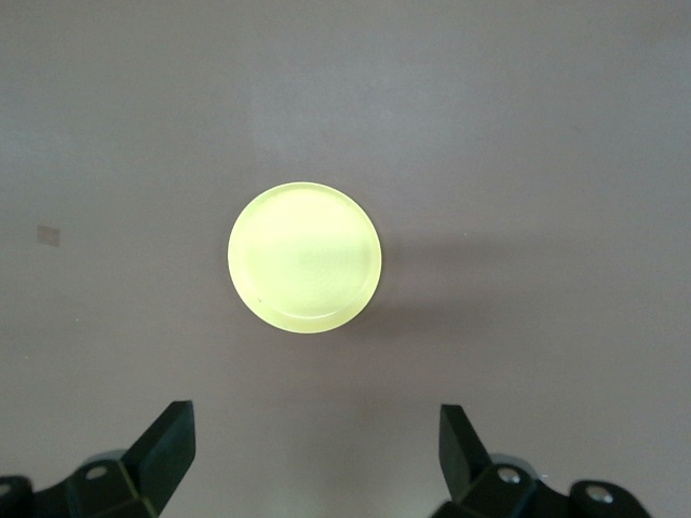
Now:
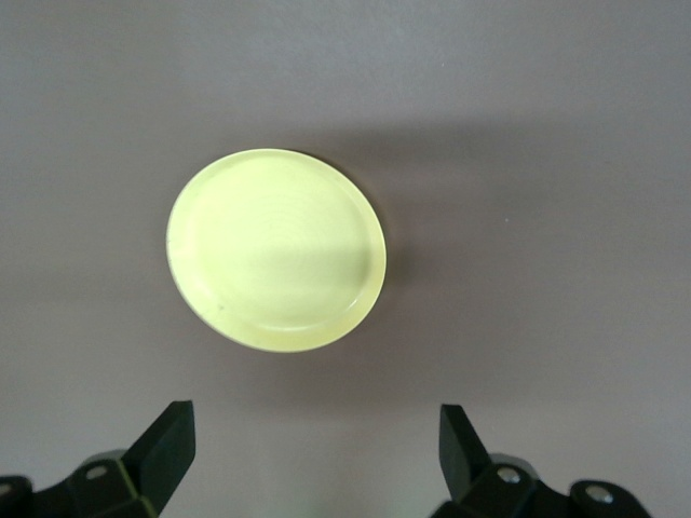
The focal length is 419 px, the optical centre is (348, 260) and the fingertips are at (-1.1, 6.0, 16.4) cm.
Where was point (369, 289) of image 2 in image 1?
[369, 283]
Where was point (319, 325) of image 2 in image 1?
[330, 314]
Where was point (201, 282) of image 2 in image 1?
[249, 279]
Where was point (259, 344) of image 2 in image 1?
[286, 327]
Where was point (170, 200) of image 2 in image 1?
[231, 218]
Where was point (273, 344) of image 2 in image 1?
[296, 328]
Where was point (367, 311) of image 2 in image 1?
[367, 300]
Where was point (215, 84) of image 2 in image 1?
[269, 142]
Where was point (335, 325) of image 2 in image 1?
[343, 313]
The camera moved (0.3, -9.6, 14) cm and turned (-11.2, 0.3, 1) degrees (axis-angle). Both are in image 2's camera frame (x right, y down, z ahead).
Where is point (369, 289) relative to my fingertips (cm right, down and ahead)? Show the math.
In image 1: (369, 283)
Lens distortion: small
With the camera's turn undone = (369, 283) rotated by (11.2, -0.3, -1) degrees = (367, 200)
Parallax in y = 200 - 289 = -89 px
Pixels from centre = 200 - 260 = -60 px
Depth = (focal length · move down - pixels from centre · move ahead) / parallax = (419 · (-9.6) - (-60) · 14) / (-89) = (-4022.4 - (-840)) / (-89) = -3182.4 / (-89) = 35.8 cm
Right of the camera = (x - centre x) · depth / focal length = (369 - 348) · 35.8 / 419 = 1.8 cm
Down from the camera = (y - centre y) · depth / focal length = (289 - 260) · 35.8 / 419 = 2.5 cm
From the fingertips = (right, down, depth) - fingertips = (1.8, 2.5, 35.8) - (-1.1, 6.0, 16.4) = (2.9, -3.5, 19.4) cm
Is that point where the fingertips would close? no
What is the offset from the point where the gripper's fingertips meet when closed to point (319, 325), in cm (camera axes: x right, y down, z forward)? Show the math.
In image 1: (330, 314)
Lens distortion: small
With the camera's turn undone = (330, 314) rotated by (11.2, -0.3, -1) degrees = (328, 232)
Parallax in y = 232 - 325 = -93 px
Pixels from centre = 232 - 260 = -28 px
Depth = (focal length · move down - pixels from centre · move ahead) / parallax = (419 · (-9.6) - (-28) · 14) / (-93) = (-4022.4 - (-392)) / (-93) = -3630.4 / (-93) = 39.0 cm
Right of the camera = (x - centre x) · depth / focal length = (319 - 348) · 39.0 / 419 = -2.7 cm
Down from the camera = (y - centre y) · depth / focal length = (325 - 260) · 39.0 / 419 = 6.1 cm
From the fingertips = (right, down, depth) - fingertips = (-2.7, 6.1, 39.0) - (-1.1, 6.0, 16.4) = (-1.6, 0.1, 22.6) cm
Is that point where the fingertips would close? no
